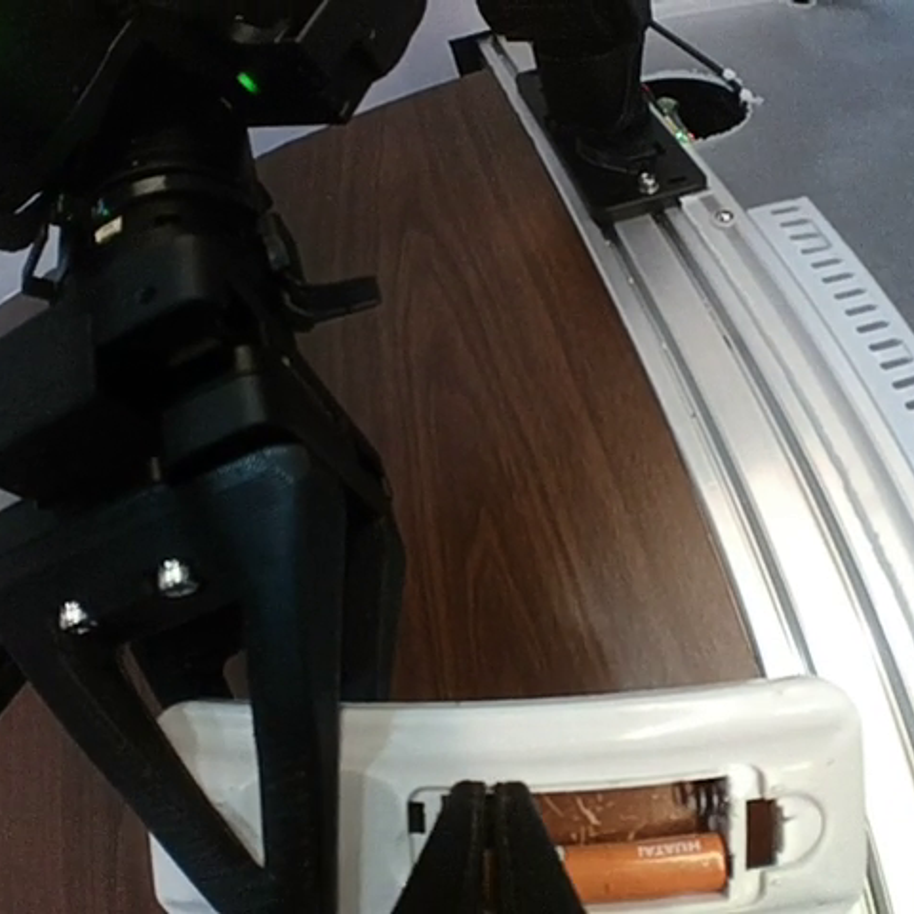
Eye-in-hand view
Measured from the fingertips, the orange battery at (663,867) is 1.1 inches away.
